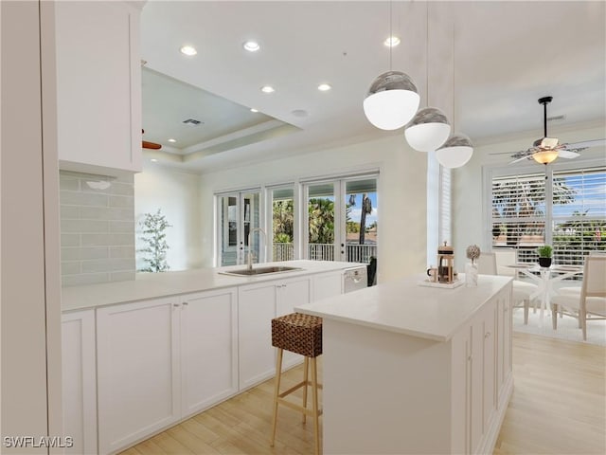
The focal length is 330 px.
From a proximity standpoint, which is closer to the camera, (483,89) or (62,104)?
(62,104)

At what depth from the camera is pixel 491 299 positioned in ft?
6.15

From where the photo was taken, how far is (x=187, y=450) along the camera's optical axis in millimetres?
1890

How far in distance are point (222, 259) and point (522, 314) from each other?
5.80 m

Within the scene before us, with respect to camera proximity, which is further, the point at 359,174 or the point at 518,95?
the point at 359,174

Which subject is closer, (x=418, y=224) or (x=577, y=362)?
(x=577, y=362)

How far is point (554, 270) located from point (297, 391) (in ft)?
11.9

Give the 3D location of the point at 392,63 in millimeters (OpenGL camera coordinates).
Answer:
(790, 1442, -2936)

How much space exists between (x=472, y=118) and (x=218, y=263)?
581 cm

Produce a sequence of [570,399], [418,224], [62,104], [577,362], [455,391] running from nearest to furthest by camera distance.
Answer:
[455,391] → [62,104] → [570,399] → [577,362] → [418,224]

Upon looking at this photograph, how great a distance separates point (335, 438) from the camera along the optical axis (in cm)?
157

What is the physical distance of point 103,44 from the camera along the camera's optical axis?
1.96 metres

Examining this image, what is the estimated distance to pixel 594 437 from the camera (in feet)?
6.66

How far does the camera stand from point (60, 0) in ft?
5.88

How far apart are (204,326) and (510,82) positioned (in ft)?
12.0

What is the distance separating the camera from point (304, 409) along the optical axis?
189 cm

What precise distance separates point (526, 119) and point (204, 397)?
5020mm

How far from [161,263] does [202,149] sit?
2.57 meters

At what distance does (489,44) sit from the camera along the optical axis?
2.64m

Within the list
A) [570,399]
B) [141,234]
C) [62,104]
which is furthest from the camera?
[141,234]

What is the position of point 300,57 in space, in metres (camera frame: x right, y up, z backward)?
(-0.02, 1.45, -2.83)

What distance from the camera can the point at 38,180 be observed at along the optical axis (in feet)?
1.37

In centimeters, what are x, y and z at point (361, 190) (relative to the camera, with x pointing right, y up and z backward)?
(94, 60, -535)
